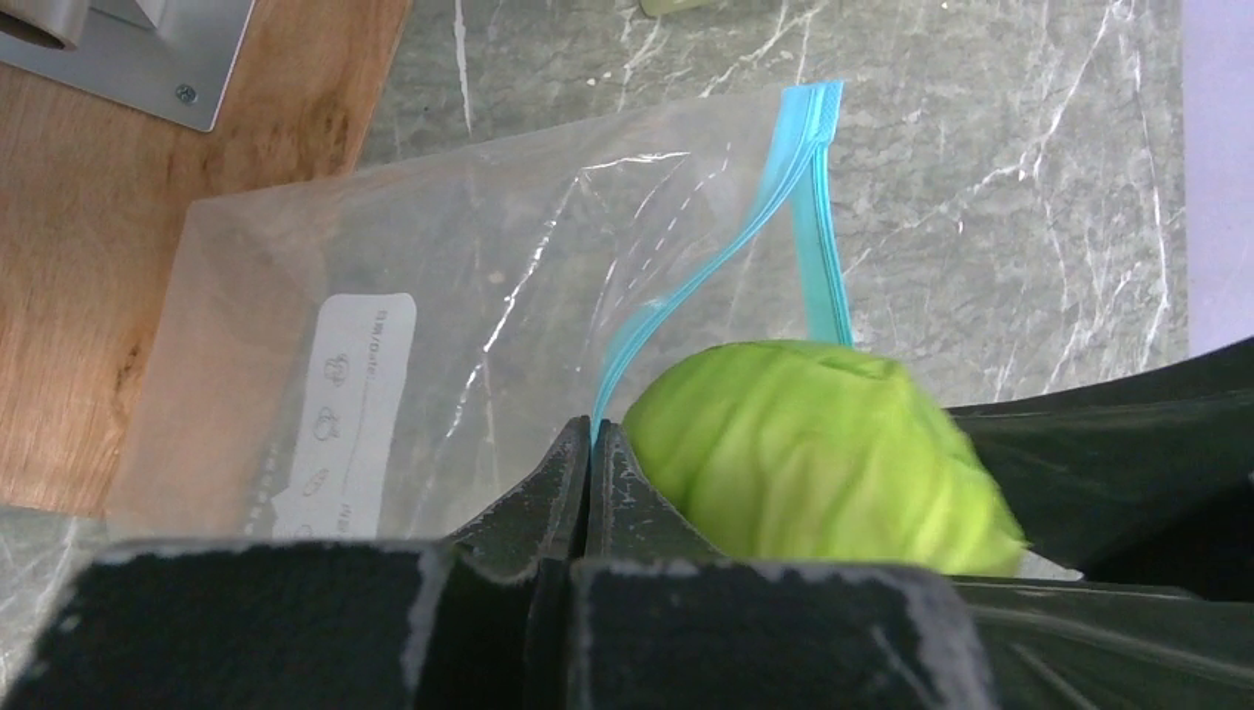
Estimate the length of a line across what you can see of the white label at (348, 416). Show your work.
True span ~ 4.2 cm
Edges: (303, 408), (393, 424)
Span in pixels = sqrt((393 - 303)**2 + (424 - 408)**2) = 91 px
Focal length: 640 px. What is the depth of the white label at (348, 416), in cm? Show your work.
Depth = focal length * true span / span in pixels = 640 * 4.2 / 91 = 29.5 cm
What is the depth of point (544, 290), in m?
0.345
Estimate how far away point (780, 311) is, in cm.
39.8
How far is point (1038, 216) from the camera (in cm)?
47.8
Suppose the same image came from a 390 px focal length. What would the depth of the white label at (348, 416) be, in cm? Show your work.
Depth = focal length * true span / span in pixels = 390 * 4.2 / 91 = 18.0 cm
